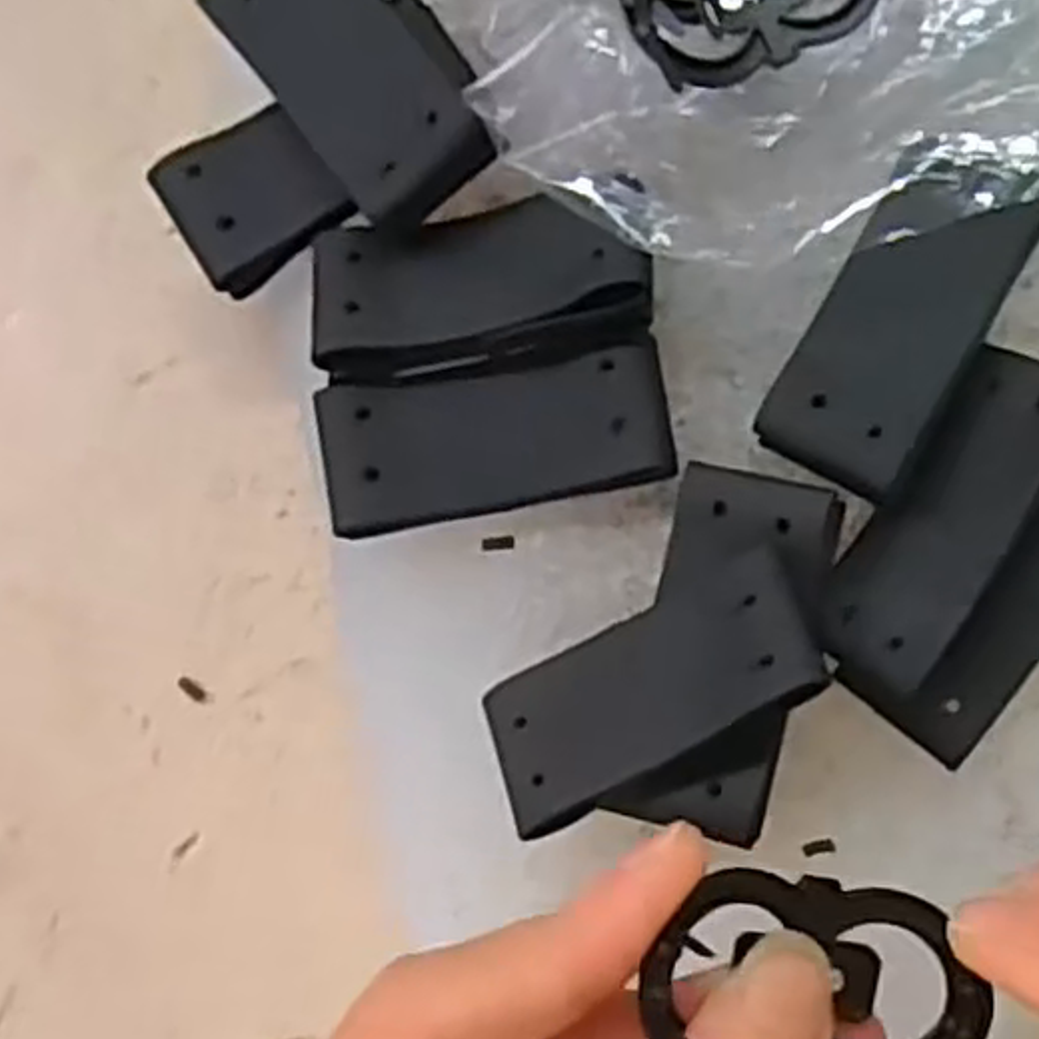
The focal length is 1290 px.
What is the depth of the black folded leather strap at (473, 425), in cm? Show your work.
Edges: (323, 467), (669, 413)
Real size ≈ 6.2 cm
Apparent size = √((669 - 323)² + (467 - 413)²) = 350 px
Depth = focal length · real size / apparent size = 1290 · 6.2 / 350 = 22.9 cm
